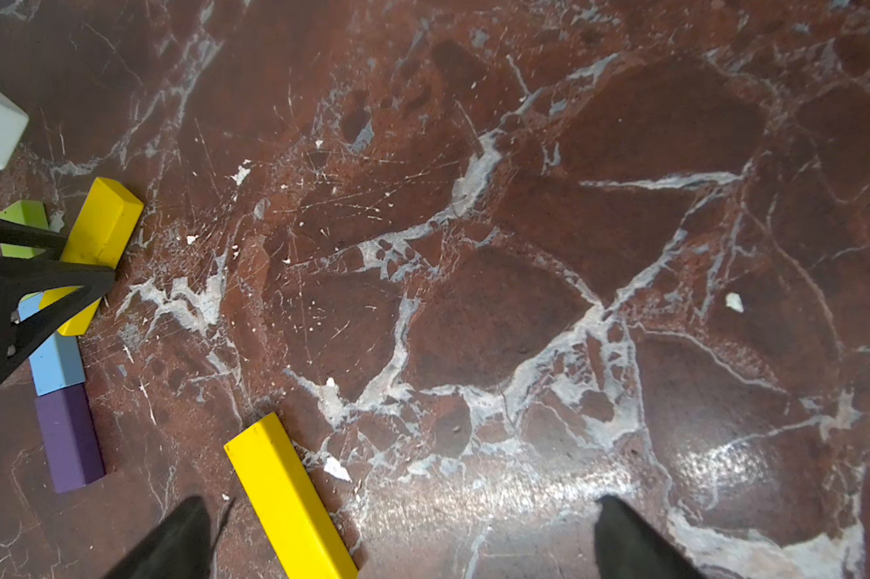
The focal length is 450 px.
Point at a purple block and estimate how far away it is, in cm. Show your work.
Pixel: (66, 422)
Opposite edges: (44, 444), (94, 432)
Apparent span = √((94 - 44)² + (444 - 432)²) = 51 px
True span ≈ 3.3 cm
Distance from the camera = focal length · true span / apparent span = 450 · 3.3 / 51 = 29.1 cm
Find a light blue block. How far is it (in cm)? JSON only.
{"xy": [57, 359], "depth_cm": 29.0}
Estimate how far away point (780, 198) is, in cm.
17.3
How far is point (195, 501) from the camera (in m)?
0.09
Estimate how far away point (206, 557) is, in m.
0.09
